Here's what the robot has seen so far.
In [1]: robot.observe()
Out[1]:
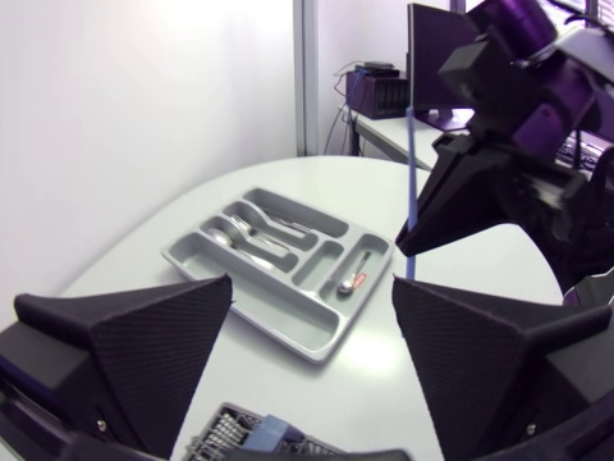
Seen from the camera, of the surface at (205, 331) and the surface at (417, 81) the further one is the surface at (417, 81).
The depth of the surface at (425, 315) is 3 in.
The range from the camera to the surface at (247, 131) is 38 in.
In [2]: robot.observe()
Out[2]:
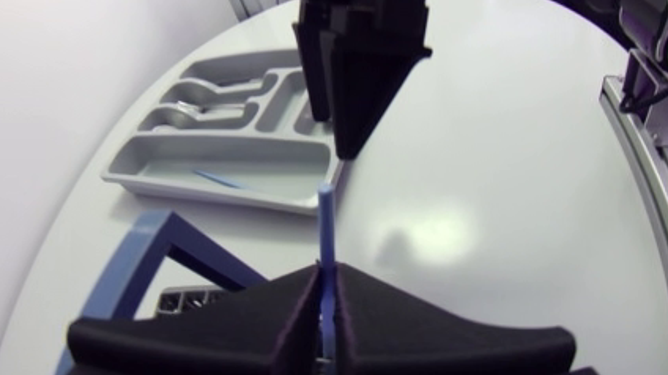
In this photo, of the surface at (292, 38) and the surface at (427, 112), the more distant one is the surface at (292, 38).
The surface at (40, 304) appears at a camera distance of 16 in.
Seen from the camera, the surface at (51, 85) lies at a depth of 21 in.
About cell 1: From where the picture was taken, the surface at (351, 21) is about 51 in away.
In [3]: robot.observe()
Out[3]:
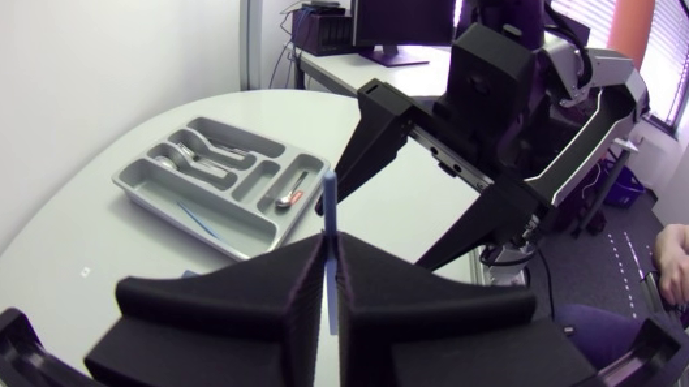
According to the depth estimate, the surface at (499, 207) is 6 in from the camera.
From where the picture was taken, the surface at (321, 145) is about 27 in away.
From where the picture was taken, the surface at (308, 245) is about 4 in away.
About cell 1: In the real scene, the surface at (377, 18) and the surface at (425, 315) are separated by 81 in, point to point.
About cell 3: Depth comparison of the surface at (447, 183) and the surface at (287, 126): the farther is the surface at (287, 126).
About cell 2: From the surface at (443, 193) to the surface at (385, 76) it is 7 in.
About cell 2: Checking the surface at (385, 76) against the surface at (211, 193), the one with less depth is the surface at (385, 76).
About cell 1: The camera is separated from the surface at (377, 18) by 59 in.
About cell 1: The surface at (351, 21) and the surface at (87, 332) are 68 in apart.
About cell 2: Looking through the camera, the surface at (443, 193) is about 13 in away.
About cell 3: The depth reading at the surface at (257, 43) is 33 in.
